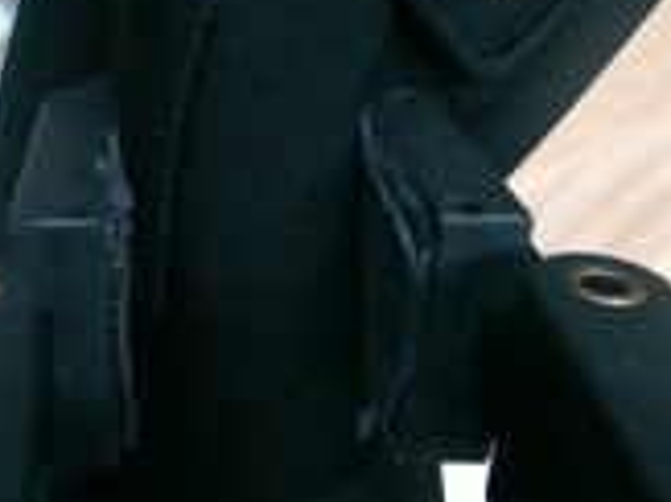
From the look of it, point (x=228, y=360) is 93 mm from the camera.
distance from point (x=216, y=285) to point (x=228, y=360) is roughly 8 mm
The actual distance between point (x=154, y=30) and point (x=384, y=158) is close to 26 mm.
The distance from the camera to point (x=121, y=294) comes out to 81 mm.
Measured point to point, point (x=356, y=261) and point (x=121, y=294) are 26 mm apart.
The photo places point (x=212, y=475) at a depth of 97 mm.
Relative to the camera, point (x=154, y=30) sits at a depth of 82 mm.
The camera sees point (x=384, y=158) at a depth of 90 mm.
